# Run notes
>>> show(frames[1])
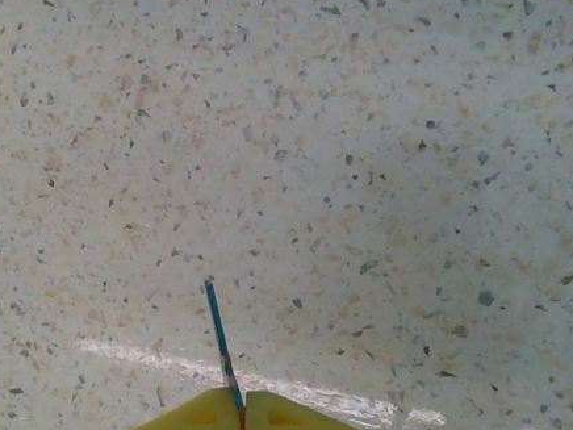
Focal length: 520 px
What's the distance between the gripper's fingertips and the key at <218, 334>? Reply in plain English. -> Straight-line range from the fingertips to the key at <218, 334>: 5.4 centimetres.
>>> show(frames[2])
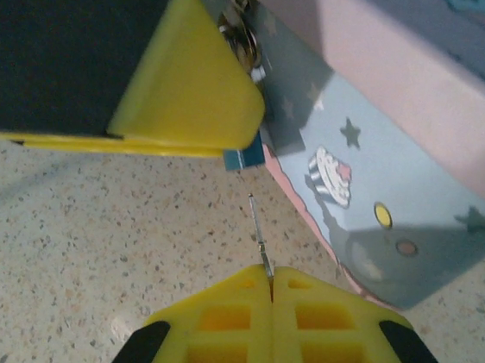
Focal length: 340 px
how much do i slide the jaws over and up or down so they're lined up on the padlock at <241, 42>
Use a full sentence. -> Aligning the claw with the padlock at <241, 42> in the gripper's own frame takes 0.9 centimetres left and 5.9 centimetres up.
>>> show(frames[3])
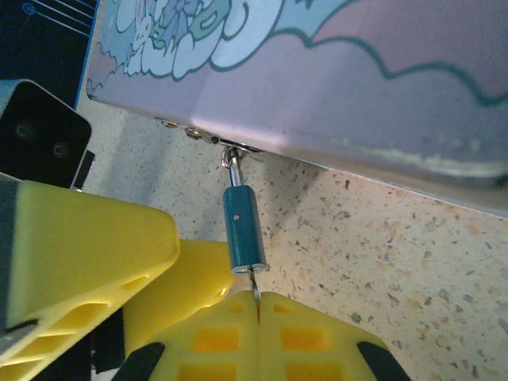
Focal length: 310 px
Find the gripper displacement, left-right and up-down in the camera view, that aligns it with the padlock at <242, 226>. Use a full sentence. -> Depth aside, aligning with the padlock at <242, 226> needs a move of 0.5 centimetres left and 2.2 centimetres up.
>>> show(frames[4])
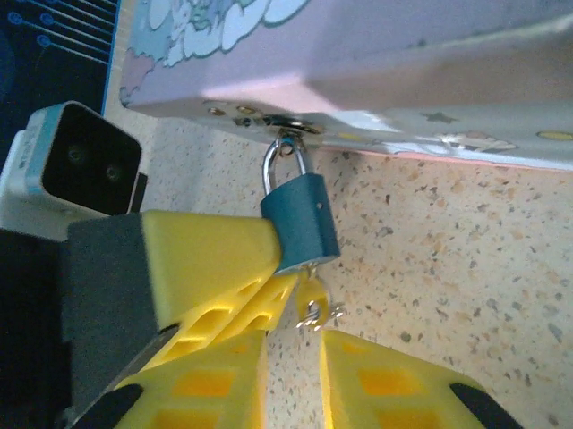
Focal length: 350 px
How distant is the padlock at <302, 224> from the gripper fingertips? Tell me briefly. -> Distance from the fingertips to the padlock at <302, 224>: 3.4 centimetres.
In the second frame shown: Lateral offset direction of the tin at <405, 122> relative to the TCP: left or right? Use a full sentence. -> The lateral correction needed for the tin at <405, 122> is to the right.
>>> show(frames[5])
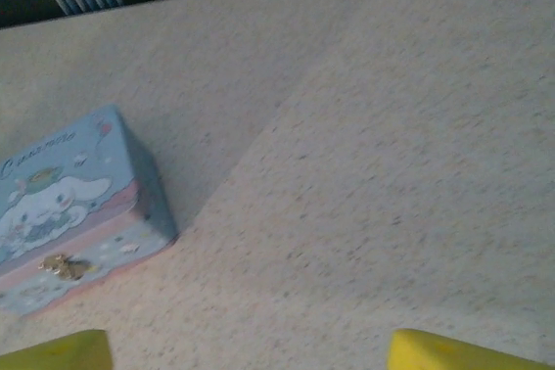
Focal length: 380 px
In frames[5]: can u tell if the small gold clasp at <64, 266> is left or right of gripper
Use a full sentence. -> Measured against the claw, the small gold clasp at <64, 266> lies left.
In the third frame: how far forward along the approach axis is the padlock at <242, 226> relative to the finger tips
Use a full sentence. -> The remaining forward travel before the fingers are even with the padlock at <242, 226> is 1.1 centimetres.
